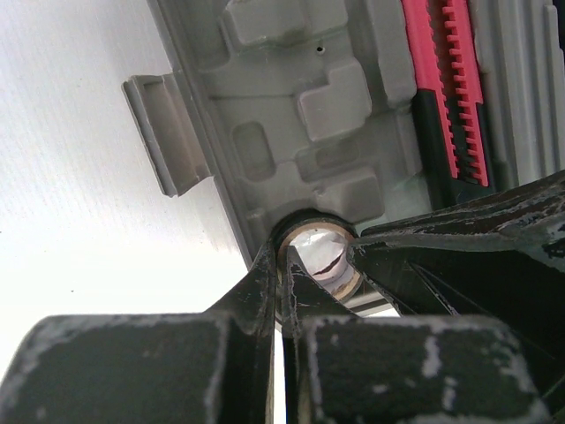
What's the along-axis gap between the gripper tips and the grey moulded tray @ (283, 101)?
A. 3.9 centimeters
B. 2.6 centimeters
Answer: A.
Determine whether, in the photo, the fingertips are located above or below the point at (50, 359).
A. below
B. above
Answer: B.
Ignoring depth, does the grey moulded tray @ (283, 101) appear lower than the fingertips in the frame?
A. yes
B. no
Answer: B.
